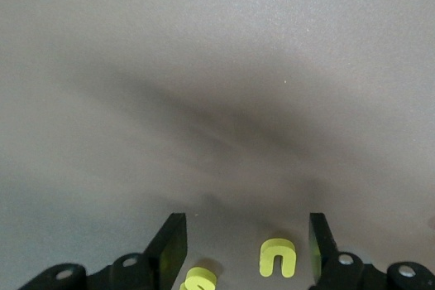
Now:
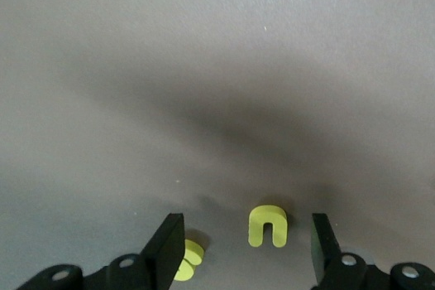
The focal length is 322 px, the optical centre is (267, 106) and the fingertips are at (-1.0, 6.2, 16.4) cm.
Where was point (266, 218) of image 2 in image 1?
[277, 250]
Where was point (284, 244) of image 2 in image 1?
[292, 275]
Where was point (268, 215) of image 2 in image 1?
[278, 248]
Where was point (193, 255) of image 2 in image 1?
[206, 282]
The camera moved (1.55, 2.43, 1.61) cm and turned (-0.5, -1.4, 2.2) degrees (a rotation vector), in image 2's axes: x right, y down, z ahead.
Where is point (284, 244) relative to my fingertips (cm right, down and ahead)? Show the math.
Match in image 1: (292, 275)
Lens distortion: small
Without the rotation = (292, 275) rotated by (0.5, 1.4, -2.2) degrees = (306, 271)
Shift in y = 271 - 244 = 27 px
Pixels from centre = 271 - 106 = 165 px
Depth = (focal length × move down - pixels from centre × move ahead) / shift = (322 × 2.43 - 165 × 1.61) / 27 = (782.46 - 265.65) / 27 = 516.81 / 27 = 19.1 cm
Right of the camera = (x - centre x) × depth / focal length = (284 - 267) × 19.1 / 322 = 1.0 cm
Down from the camera = (y - centre y) × depth / focal length = (244 - 106) × 19.1 / 322 = 8.2 cm
From the fingertips = (right, down, depth) - fingertips = (1.0, 8.2, 19.1) - (-1.0, 6.2, 16.4) = (2.0, 2.0, 2.7) cm
Would closing now pinch that exact spot? no
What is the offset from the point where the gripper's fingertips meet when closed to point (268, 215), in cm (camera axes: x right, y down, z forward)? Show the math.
Match in image 1: (278, 248)
Lens distortion: small
Without the rotation = (278, 248) rotated by (0.5, 1.4, -2.2) degrees = (291, 244)
Shift in y = 244 - 215 = 29 px
Pixels from centre = 244 - 106 = 138 px
Depth = (focal length × move down - pixels from centre × move ahead) / shift = (322 × 2.43 - 138 × 1.61) / 29 = (782.46 - 222.18) / 29 = 560.28 / 29 = 19.3 cm
Right of the camera = (x - centre x) × depth / focal length = (268 - 267) × 19.3 / 322 = 0.1 cm
Down from the camera = (y - centre y) × depth / focal length = (215 - 106) × 19.3 / 322 = 6.5 cm
From the fingertips = (right, down, depth) - fingertips = (0.1, 6.5, 19.3) - (-1.0, 6.2, 16.4) = (1.1, 0.3, 2.9) cm
Would closing now pinch that exact spot? no
